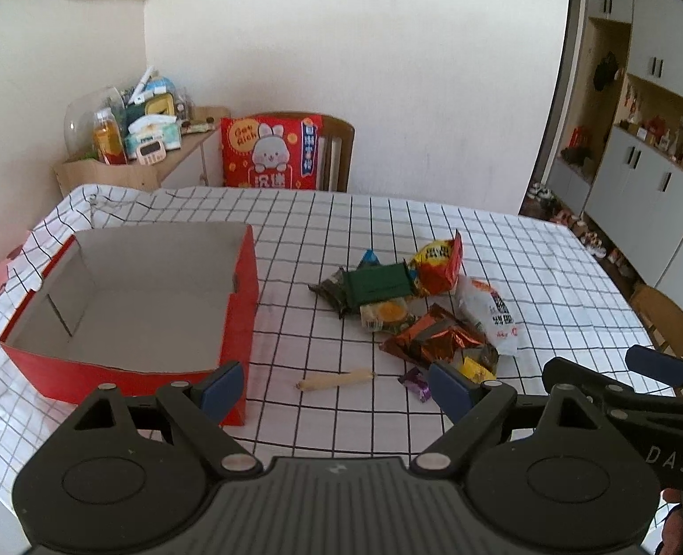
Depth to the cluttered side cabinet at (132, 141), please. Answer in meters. About 0.721 metres
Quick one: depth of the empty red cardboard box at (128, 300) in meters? About 0.408 metres
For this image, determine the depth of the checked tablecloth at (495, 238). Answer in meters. About 0.598 metres
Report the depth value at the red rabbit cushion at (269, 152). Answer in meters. About 1.064 metres
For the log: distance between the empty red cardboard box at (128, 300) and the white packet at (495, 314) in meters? About 0.506 metres
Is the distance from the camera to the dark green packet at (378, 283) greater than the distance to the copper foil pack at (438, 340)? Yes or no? Yes
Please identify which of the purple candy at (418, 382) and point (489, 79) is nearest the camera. The purple candy at (418, 382)
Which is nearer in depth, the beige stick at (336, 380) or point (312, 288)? The beige stick at (336, 380)
